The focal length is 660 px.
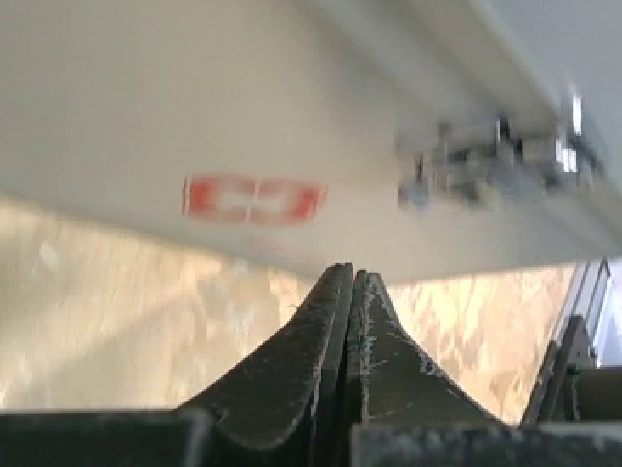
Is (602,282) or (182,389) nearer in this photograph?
(182,389)

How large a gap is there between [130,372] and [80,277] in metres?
0.030

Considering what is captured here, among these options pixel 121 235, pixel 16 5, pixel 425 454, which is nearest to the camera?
pixel 425 454

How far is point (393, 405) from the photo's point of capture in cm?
7.9

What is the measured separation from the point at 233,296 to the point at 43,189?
8.0 centimetres

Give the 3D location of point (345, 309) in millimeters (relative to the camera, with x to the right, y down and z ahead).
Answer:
(6, 13, 119)

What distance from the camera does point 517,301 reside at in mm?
478

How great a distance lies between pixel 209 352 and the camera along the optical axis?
216 millimetres

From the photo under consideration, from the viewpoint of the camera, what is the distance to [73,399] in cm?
17.5

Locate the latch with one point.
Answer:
(490, 168)

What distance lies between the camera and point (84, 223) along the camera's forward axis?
7.23 inches

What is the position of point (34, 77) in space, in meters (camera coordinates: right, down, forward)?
(-0.049, -0.028, 0.123)

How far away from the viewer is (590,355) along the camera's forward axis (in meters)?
0.582

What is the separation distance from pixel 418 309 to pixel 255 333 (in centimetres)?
13.1

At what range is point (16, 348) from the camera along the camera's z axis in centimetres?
16.5

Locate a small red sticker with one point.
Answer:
(254, 199)

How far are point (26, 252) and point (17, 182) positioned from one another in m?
0.018

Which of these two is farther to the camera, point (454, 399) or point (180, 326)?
point (180, 326)

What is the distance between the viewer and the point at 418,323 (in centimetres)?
34.0
